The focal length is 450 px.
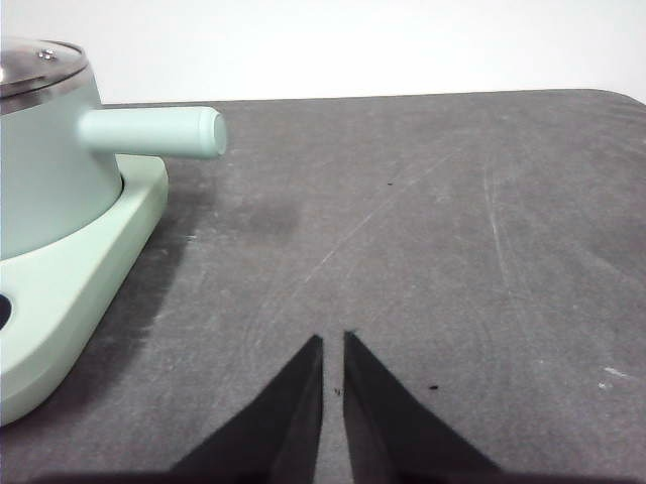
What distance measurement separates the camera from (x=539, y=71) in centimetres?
66.7

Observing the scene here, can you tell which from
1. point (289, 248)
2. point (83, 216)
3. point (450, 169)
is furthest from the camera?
point (450, 169)

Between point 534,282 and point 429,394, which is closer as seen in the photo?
point 429,394

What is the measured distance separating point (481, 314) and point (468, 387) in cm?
6.2

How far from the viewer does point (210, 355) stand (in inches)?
10.73

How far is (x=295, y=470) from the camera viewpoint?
8.1 cm

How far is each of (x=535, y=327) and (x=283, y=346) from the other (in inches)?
6.20

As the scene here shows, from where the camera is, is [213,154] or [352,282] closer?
[213,154]

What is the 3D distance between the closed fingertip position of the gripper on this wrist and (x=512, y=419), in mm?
155

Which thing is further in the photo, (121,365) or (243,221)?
(243,221)

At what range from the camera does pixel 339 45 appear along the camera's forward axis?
2.125 feet

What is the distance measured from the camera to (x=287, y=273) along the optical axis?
1.103 ft

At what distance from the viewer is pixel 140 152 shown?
280 mm

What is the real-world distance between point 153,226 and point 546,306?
28.6 centimetres

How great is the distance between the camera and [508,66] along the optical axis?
0.663 m

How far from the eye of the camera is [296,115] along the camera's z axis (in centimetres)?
62.9

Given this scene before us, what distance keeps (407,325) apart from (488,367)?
54 millimetres

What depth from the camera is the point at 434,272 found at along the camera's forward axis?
0.333m

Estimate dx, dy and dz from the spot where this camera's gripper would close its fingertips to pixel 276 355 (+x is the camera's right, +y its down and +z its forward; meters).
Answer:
(-0.034, 0.039, 0.149)

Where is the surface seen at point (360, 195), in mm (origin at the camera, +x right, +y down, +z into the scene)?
(28, -44, 434)

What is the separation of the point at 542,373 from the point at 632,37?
60.6cm

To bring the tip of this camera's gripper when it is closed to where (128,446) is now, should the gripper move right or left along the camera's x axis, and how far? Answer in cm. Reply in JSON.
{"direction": "left", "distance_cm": 10.1}

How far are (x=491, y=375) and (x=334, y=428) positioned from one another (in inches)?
3.67

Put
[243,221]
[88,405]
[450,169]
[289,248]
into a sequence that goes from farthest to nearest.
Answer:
[450,169] → [243,221] → [289,248] → [88,405]

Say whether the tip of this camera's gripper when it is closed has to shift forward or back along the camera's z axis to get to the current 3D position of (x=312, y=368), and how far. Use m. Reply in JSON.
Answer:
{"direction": "back", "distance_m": 0.023}

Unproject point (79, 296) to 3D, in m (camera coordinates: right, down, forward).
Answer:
(-0.132, 0.030, 0.241)

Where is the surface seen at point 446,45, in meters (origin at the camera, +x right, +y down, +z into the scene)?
(0.164, -0.277, 0.648)
